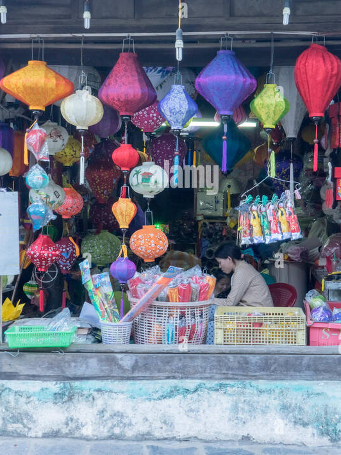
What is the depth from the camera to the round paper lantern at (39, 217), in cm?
629.7
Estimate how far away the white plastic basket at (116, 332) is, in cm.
572.3
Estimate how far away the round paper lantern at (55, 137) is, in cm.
674.2
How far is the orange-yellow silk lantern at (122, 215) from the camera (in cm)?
596.1
